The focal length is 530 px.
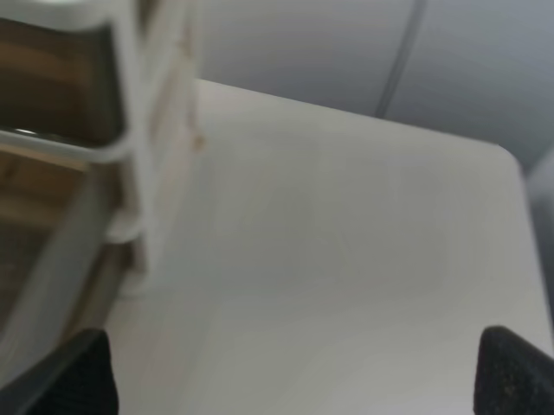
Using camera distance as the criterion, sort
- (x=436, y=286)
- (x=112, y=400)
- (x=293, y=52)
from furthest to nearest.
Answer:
(x=293, y=52)
(x=436, y=286)
(x=112, y=400)

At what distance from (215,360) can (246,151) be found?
23.1 cm

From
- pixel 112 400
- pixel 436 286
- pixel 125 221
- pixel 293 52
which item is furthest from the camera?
pixel 293 52

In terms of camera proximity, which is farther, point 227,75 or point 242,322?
point 227,75

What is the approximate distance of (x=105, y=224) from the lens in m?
0.38

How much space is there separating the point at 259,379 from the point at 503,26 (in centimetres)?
47.8

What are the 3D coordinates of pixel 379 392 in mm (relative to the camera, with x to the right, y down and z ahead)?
(86, 158, 456)

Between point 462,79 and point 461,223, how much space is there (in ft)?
0.69

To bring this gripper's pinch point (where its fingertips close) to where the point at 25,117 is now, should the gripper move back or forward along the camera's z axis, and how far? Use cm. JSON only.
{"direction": "forward", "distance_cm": 19.6}

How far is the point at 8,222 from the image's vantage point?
1.443 feet

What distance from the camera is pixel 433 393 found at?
46.3cm

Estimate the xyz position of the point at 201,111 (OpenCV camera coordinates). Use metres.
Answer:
(-0.087, -0.109, 0.591)

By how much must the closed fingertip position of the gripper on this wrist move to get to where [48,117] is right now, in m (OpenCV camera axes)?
(-0.137, -0.083, 0.191)

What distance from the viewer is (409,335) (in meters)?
0.49

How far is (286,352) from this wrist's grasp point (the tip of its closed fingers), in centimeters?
35.1

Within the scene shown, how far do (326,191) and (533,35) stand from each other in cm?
30.8

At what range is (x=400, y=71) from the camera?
67.9 cm

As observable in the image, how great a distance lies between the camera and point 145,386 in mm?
418

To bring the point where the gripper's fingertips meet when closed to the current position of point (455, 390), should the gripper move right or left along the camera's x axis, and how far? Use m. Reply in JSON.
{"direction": "right", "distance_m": 0.034}

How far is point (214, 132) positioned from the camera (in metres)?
0.58

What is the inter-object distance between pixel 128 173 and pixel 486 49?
47.6 cm

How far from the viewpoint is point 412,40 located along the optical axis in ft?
2.11

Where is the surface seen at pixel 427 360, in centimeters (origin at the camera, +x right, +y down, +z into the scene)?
(13.4, 13.8, 48.0)

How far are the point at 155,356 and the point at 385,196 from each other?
291mm

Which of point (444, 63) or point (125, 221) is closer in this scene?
point (125, 221)

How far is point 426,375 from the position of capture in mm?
472

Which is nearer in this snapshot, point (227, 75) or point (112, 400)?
point (112, 400)
